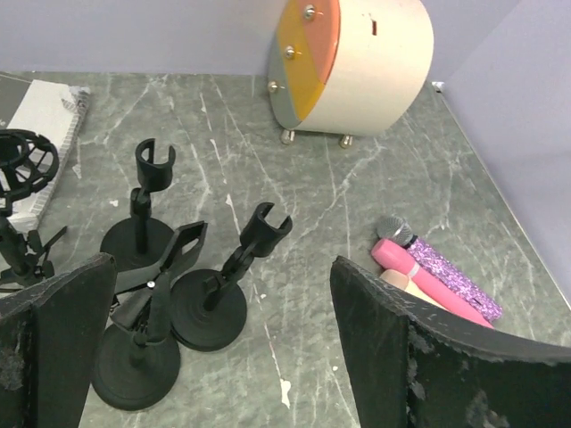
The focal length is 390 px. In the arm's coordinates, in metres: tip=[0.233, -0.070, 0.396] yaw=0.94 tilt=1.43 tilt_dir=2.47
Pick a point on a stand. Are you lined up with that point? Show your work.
Stand: pixel (211, 300)
Going straight down, the gripper lands at: (147, 384)
Offset right in the image ≈ 0.062 m
Offset up in the image ≈ 0.093 m
Image right, in the arm's axes = (cos(yaw), sin(yaw)) = (cos(0.94), sin(0.94)) = (0.590, 0.808)
Image up, in the arm's axes = (-sin(yaw), cos(yaw)) = (-0.808, 0.590)
Move = offset right × image right + offset up × image up = 0.062 × (0.590, 0.808) + 0.093 × (-0.808, 0.590) = (-0.039, 0.105) m
Goal = tip + move = (0.233, -0.070) + (-0.039, 0.105) = (0.194, 0.035) m
Distance to move = √((-0.039)² + 0.105²) = 0.112 m
Lined up (within 0.02 m)? 0.112 ≥ 0.02, so no
